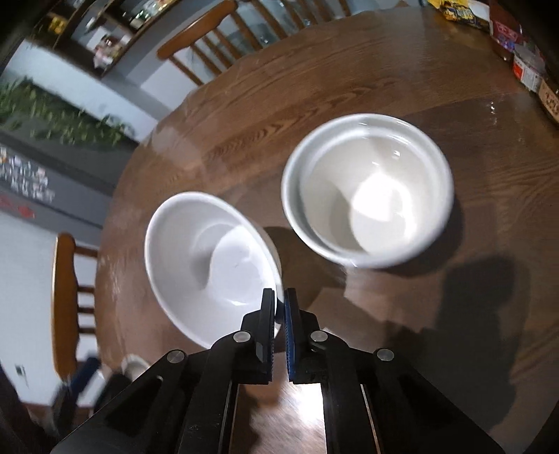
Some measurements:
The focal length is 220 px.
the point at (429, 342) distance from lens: 101mm.
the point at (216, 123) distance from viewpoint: 276mm.
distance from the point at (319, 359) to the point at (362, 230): 90mm.
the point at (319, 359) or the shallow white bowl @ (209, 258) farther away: The shallow white bowl @ (209, 258).
